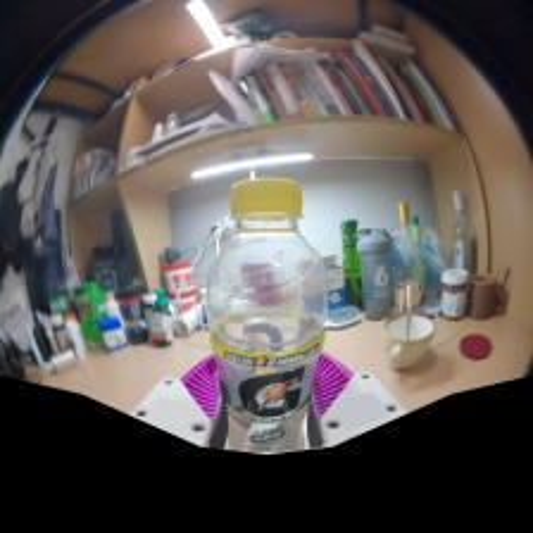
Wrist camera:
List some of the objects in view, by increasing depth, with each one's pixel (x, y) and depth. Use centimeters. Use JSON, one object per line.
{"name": "cream mug", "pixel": [403, 350], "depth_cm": 23.2}
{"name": "book", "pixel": [265, 115], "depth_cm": 41.2}
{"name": "gray shaker bottle", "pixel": [372, 243], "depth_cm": 43.5}
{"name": "green glass bottle", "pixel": [350, 260], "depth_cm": 54.3}
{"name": "red and white canister", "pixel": [179, 274], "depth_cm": 61.9}

